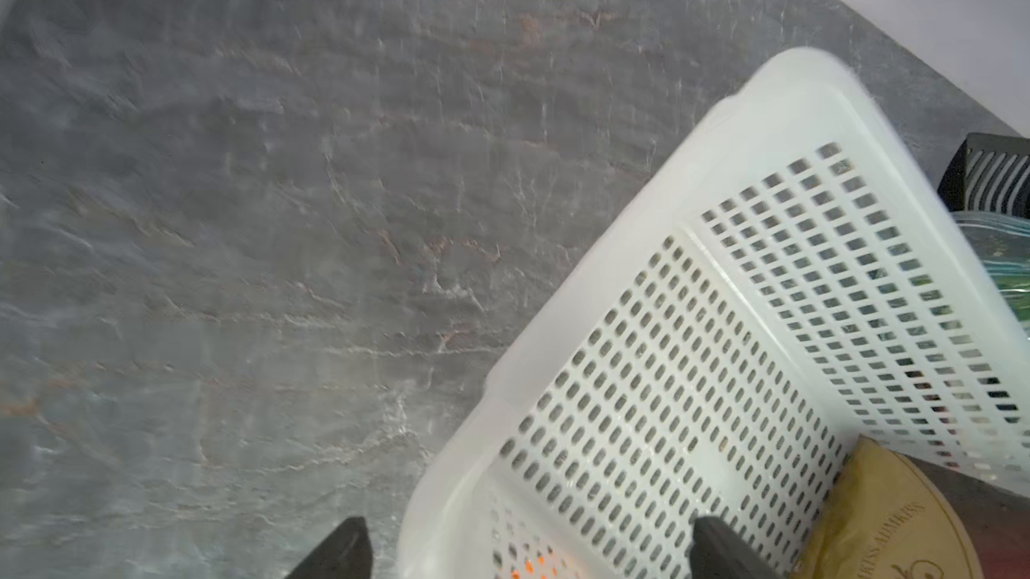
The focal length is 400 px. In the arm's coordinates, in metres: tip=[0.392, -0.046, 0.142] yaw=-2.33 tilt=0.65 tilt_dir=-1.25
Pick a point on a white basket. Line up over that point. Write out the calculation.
White basket: at (778, 313)
Where the gripper would land: (446, 433)
Gap right in the image: about 0.193 m
Gap up in the image: about 0.062 m
Image right, in the arm's axes = (cos(yaw), sin(yaw)) = (cos(-2.33), sin(-2.33)) = (-0.688, -0.725)
Image up, in the arm's axes = (-sin(yaw), cos(yaw)) = (0.725, -0.688)
Move = gap right * image right + gap up * image up = 0.193 * (-0.688, -0.725) + 0.062 * (0.725, -0.688) = (-0.088, -0.183) m
Goal = tip + move = (0.392, -0.046) + (-0.088, -0.183) = (0.304, -0.229) m
Distance to move = sqrt((-0.088)^2 + (-0.183)^2) = 0.203 m
Already lined up (within 0.02 m)? 0.203 >= 0.02, so no
